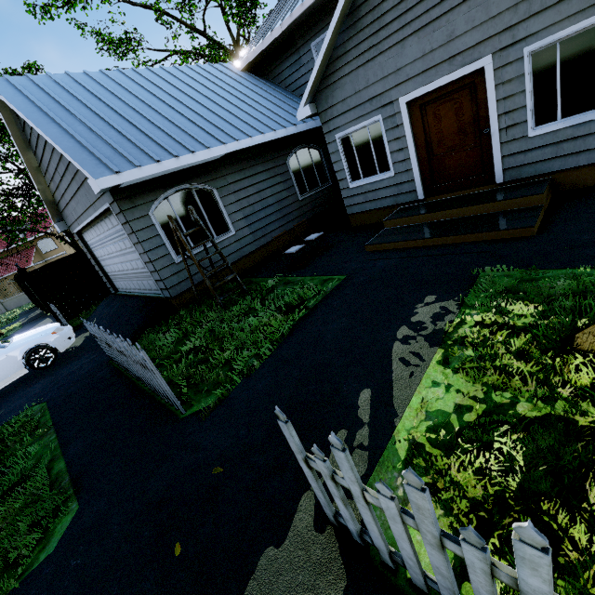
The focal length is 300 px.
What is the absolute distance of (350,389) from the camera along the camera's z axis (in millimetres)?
3162

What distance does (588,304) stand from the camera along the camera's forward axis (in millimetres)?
2852

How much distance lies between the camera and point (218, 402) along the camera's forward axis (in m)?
3.82

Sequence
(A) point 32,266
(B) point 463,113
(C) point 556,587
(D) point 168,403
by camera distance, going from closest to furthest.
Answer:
(C) point 556,587
(D) point 168,403
(B) point 463,113
(A) point 32,266

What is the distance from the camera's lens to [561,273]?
3459mm

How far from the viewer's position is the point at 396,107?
6.61m

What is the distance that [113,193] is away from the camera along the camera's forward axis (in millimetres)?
6543

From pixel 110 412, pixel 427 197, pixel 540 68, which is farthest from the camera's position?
pixel 427 197

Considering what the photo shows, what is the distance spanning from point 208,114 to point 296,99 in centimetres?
400

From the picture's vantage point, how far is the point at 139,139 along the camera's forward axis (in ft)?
23.3

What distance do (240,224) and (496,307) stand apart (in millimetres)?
7080

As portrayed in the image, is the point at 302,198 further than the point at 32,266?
No

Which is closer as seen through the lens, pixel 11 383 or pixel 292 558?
pixel 292 558

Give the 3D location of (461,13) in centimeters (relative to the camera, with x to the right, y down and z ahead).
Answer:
(288, -499, 523)

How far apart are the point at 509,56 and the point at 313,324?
5719 millimetres

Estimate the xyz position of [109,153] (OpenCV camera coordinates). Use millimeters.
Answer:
(-4111, -3136, 6496)

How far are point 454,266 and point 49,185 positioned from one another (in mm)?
11897

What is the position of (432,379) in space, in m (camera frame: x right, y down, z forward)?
(1.30, 0.79, 2.87)

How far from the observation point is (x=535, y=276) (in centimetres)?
366

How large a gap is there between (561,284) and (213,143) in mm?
7806

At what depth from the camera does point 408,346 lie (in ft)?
11.1

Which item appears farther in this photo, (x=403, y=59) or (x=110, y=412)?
(x=403, y=59)

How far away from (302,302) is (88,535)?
4.03m
